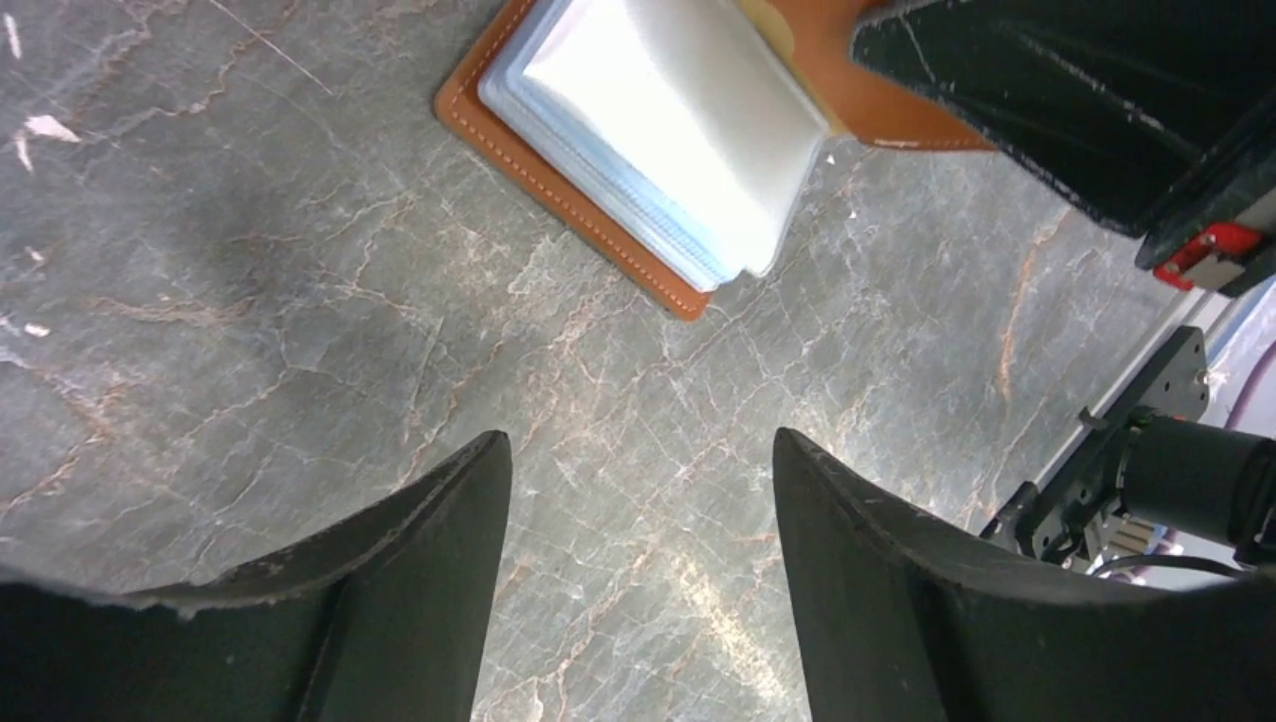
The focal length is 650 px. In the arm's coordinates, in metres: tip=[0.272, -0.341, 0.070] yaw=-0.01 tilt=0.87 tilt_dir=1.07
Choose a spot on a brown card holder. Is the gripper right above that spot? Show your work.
Brown card holder: at (471, 121)
Spot straight below the gripper: (547, 399)
Offset right in the image: about -0.023 m
Offset up in the image: about 0.078 m
Image right, in the arm's axes = (cos(yaw), sin(yaw)) = (cos(-0.01), sin(-0.01)) = (1.000, -0.010)
Image up, in the arm's axes = (-sin(yaw), cos(yaw)) = (0.010, 1.000)
Move = offset right * image right + offset up * image up = -0.023 * (1.000, -0.010) + 0.078 * (0.010, 1.000) = (-0.022, 0.078) m
New position = tip + move = (0.272, -0.341) + (-0.022, 0.078) = (0.250, -0.263) m
Distance to move = sqrt((-0.022)^2 + 0.078^2) = 0.081 m
Lined up (within 0.02 m)? 0.081 >= 0.02, so no
